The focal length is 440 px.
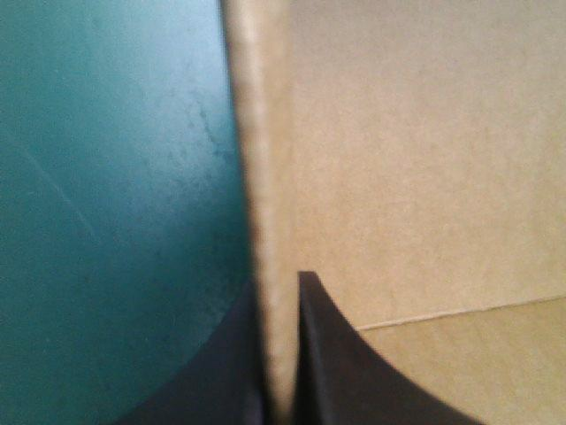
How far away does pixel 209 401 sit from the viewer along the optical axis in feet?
0.21

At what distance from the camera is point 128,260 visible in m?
0.23

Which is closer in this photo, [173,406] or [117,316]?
[173,406]

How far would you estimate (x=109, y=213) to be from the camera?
0.731 ft

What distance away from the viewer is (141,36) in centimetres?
22.1

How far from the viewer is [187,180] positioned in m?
0.23

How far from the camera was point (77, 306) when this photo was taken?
222 millimetres

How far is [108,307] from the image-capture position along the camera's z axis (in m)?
0.23

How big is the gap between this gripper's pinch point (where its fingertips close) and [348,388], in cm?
5.4

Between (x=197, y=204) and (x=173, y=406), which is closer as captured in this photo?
(x=173, y=406)

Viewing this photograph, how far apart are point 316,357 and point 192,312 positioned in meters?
0.17

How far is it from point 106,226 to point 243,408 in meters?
0.18

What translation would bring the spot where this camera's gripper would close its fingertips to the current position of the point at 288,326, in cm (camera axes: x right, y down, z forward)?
(0.0, -0.7, -3.9)

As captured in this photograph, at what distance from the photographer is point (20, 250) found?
0.22m

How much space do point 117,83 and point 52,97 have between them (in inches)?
1.23

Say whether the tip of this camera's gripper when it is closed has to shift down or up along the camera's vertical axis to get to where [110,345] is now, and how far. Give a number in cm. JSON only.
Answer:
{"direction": "down", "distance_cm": 4.8}

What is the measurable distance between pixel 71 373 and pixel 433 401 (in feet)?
0.70

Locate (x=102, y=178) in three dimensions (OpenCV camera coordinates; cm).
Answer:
(-8.9, -0.6, 22.2)

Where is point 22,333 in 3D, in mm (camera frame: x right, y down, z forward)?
(-126, 70, 218)

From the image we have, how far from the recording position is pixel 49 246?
0.22 metres

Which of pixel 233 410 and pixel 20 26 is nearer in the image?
pixel 233 410

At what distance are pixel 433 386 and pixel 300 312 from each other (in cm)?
11.3

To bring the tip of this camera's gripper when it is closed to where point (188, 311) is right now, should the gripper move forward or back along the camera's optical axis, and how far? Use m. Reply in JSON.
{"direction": "forward", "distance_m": 0.111}

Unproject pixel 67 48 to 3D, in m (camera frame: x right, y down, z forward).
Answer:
(-0.103, -0.070, 0.216)

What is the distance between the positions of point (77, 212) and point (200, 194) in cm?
6.1
